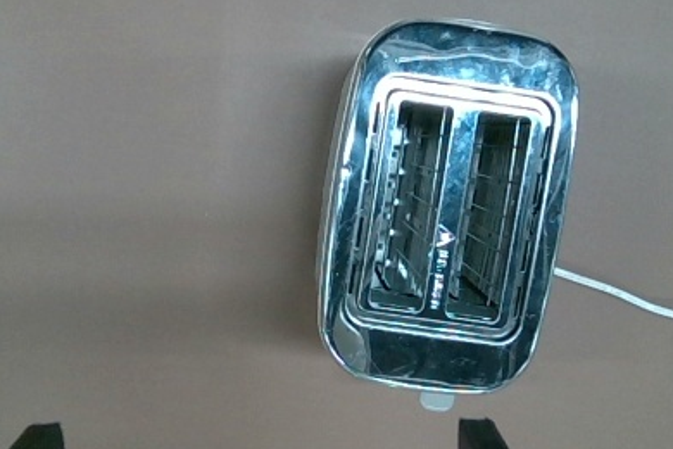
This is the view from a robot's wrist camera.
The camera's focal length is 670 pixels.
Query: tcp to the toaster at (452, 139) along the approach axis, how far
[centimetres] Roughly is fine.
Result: 28
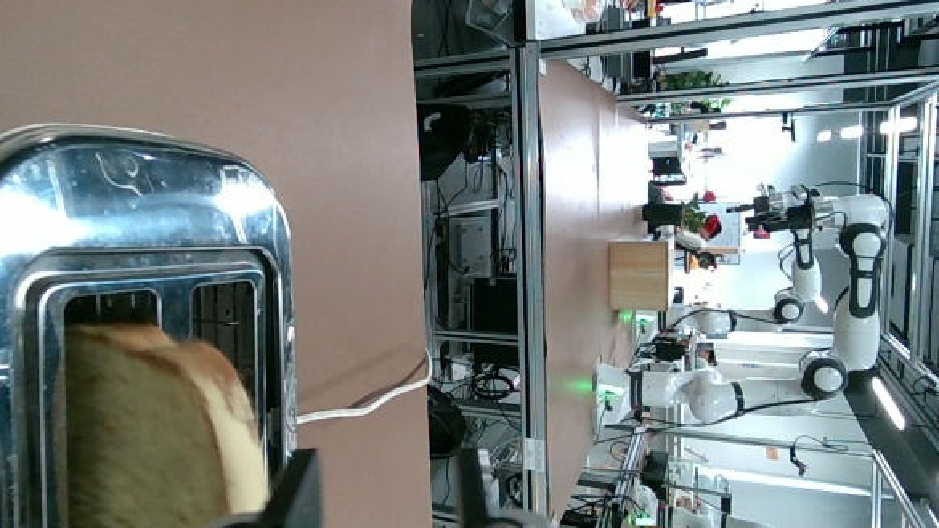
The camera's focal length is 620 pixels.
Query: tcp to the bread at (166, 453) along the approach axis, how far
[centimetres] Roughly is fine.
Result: 3
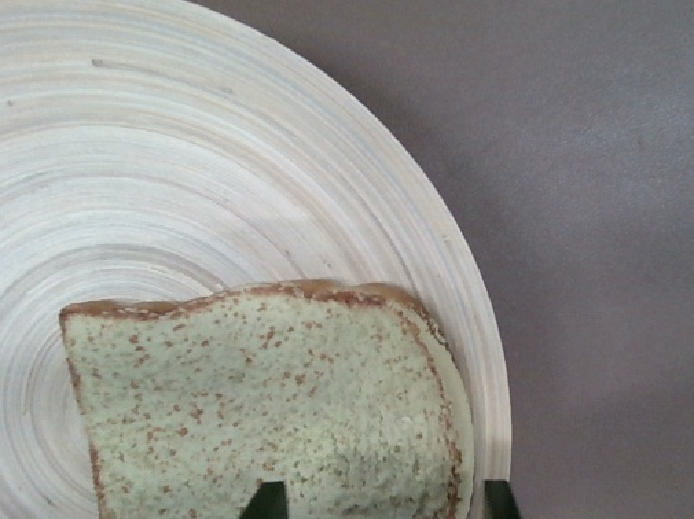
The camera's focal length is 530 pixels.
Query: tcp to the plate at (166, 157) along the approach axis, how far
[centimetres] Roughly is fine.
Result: 3
